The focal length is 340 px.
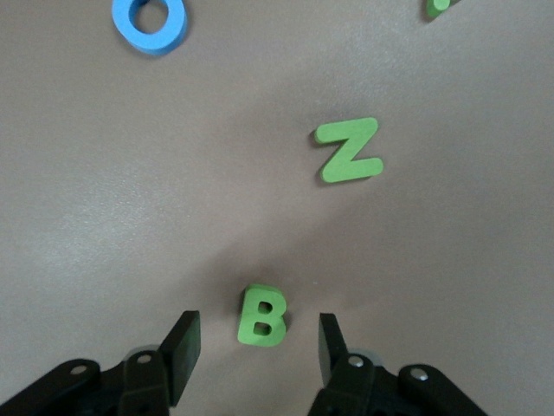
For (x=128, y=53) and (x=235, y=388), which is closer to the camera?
(x=128, y=53)

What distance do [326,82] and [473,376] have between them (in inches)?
7.53

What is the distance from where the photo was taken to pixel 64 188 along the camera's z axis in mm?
168

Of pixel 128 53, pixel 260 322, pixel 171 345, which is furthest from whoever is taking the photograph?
pixel 260 322

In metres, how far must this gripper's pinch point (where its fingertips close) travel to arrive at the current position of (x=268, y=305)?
0.023

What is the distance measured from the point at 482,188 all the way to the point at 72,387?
20.6 centimetres

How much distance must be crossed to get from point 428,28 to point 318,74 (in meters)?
0.063

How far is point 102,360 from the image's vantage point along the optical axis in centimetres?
18.1

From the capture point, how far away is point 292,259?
0.598ft

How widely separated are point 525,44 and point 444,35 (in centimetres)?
4.5

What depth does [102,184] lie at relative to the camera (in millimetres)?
170

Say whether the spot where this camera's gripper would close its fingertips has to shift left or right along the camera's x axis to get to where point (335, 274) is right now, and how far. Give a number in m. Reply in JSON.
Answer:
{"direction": "right", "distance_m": 0.041}

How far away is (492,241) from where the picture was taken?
19.0 cm

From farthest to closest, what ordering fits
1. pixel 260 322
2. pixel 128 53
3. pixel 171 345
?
1. pixel 260 322
2. pixel 128 53
3. pixel 171 345

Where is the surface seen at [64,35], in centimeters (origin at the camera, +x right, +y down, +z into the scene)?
(-10.3, -8.4, 16.0)

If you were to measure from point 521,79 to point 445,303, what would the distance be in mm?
130

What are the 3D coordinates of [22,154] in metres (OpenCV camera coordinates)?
(-0.128, -0.028, 0.165)

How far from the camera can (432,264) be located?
0.189 metres

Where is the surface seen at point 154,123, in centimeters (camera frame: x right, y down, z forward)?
(-6.3, -4.4, 16.8)

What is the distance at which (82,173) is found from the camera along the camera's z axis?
0.168 meters

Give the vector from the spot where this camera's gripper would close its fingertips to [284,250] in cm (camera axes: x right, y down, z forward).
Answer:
(1.3, -4.2, 1.7)

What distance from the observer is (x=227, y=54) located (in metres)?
0.166

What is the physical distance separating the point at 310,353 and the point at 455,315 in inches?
3.44

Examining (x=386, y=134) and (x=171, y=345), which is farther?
(x=386, y=134)

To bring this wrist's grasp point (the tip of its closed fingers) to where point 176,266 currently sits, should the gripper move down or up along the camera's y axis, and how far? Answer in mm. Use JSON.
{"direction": "up", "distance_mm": 33}

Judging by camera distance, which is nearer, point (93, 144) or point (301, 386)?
point (93, 144)

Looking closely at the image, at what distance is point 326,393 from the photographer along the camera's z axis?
9.3 centimetres
